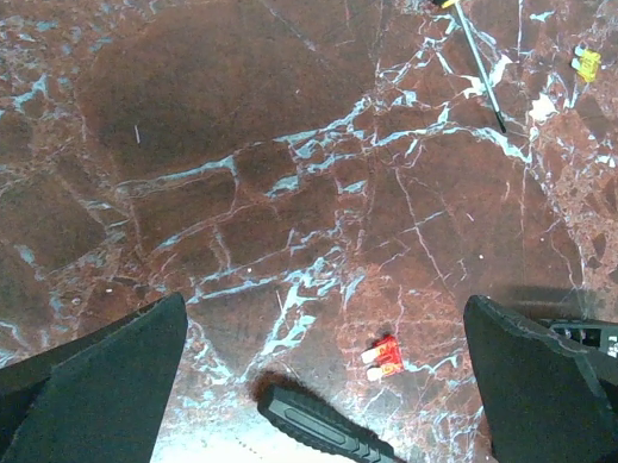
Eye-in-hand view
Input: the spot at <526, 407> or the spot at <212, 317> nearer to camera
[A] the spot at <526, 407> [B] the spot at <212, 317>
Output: [A] the spot at <526, 407>
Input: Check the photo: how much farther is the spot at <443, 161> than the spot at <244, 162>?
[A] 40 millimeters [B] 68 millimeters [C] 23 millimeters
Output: [A] 40 millimeters
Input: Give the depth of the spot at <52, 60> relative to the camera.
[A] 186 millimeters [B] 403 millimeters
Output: [A] 186 millimeters
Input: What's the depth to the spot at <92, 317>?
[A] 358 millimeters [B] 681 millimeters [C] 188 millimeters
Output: [C] 188 millimeters
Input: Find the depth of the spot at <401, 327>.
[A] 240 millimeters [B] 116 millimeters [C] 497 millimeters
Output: [A] 240 millimeters
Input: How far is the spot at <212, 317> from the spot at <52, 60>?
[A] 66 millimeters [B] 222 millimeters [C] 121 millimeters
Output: [C] 121 millimeters
